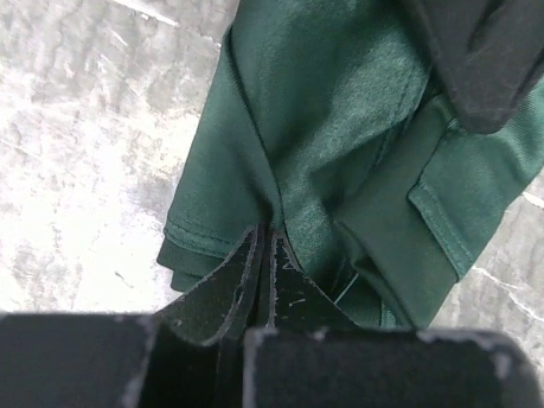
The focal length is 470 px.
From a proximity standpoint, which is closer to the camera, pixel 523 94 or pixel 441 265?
pixel 523 94

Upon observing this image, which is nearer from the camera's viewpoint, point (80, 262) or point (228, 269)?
point (228, 269)

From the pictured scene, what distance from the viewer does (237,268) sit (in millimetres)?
107

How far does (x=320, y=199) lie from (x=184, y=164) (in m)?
0.049

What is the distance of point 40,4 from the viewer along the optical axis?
0.149 metres

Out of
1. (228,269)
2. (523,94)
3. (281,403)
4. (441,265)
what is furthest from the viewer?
(441,265)

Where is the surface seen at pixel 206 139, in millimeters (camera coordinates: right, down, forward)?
(-22, -22, 154)

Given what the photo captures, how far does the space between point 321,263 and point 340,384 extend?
5.31 inches

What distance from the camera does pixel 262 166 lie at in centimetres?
15.3

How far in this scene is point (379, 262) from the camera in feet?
0.488

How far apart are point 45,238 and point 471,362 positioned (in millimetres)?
163

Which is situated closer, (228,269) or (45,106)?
(228,269)

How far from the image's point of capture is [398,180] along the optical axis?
0.153 metres

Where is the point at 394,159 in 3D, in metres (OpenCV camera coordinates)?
(0.041, -0.015, 0.155)

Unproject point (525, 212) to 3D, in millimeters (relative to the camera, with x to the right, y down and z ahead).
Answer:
(96, 3, 173)

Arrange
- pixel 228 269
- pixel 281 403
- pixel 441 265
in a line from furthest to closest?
pixel 441 265
pixel 228 269
pixel 281 403

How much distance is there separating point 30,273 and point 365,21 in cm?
14.5

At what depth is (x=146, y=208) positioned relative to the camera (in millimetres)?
165

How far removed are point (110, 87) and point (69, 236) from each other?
0.054 metres

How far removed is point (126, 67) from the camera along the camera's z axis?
15.4 cm

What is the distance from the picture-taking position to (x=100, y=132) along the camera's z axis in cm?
15.8

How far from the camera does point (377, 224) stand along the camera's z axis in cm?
15.0
